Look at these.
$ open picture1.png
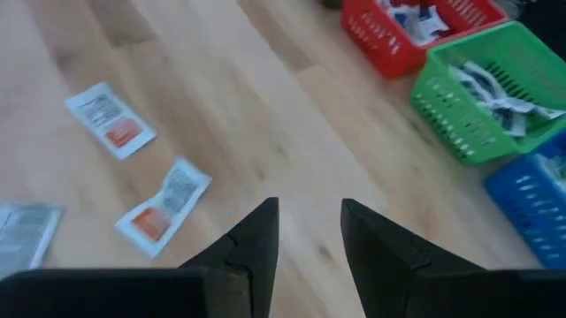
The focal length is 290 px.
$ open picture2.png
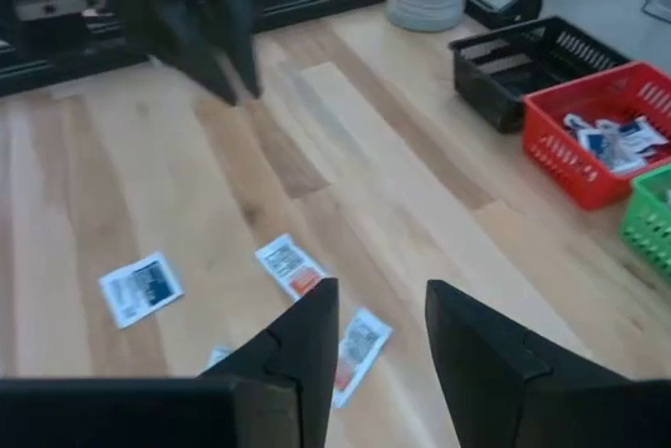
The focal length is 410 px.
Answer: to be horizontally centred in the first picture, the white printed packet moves right.
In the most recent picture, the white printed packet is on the left.
